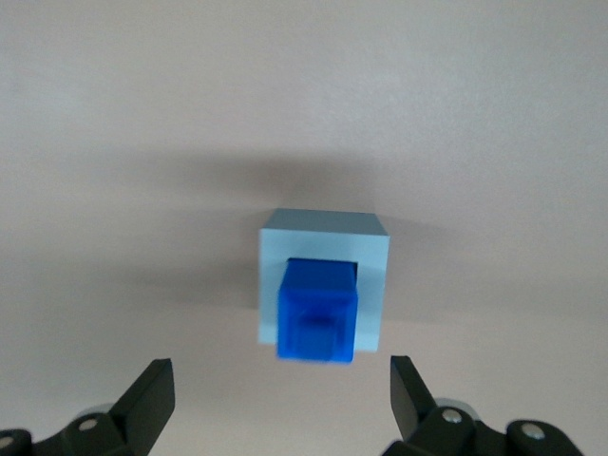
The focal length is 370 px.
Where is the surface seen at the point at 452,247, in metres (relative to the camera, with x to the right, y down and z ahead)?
(0.131, 0.017, 0.332)

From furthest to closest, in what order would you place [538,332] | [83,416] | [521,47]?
1. [538,332]
2. [521,47]
3. [83,416]

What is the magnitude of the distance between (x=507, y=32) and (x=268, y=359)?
1.183 ft

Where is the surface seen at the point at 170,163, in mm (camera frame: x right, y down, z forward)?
(-124, -58, 329)

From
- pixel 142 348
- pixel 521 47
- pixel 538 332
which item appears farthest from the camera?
pixel 142 348

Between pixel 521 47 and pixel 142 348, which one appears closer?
pixel 521 47

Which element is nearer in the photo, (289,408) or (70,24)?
(70,24)

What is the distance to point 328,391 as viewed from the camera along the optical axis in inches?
14.71

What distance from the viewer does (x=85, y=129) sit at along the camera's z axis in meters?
0.326

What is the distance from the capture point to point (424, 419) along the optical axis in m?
0.099

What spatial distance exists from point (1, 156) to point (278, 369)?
1.087 feet

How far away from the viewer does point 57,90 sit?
320 millimetres

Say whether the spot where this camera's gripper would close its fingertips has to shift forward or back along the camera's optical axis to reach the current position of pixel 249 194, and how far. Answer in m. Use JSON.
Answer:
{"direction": "forward", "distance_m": 0.177}

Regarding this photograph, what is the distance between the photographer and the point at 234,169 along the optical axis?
32.7 cm

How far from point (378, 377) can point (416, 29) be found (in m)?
0.320

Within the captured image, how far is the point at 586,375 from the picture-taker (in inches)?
13.93

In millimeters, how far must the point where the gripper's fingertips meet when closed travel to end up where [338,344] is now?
68

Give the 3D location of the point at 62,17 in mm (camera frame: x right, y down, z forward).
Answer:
(-207, -178, 306)

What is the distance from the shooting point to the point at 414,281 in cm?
34.2

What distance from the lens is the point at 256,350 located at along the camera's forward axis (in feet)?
1.205

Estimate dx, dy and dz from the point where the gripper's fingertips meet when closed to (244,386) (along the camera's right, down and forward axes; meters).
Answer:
(-0.056, 0.110, 0.223)

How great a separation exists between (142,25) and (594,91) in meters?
0.378

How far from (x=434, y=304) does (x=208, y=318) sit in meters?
0.220

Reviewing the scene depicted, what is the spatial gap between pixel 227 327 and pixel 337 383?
0.125 m

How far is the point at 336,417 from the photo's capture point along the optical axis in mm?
380

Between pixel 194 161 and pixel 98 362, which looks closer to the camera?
pixel 194 161

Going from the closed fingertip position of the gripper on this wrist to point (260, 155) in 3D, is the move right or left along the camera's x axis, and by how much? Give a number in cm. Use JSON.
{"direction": "left", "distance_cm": 3.2}
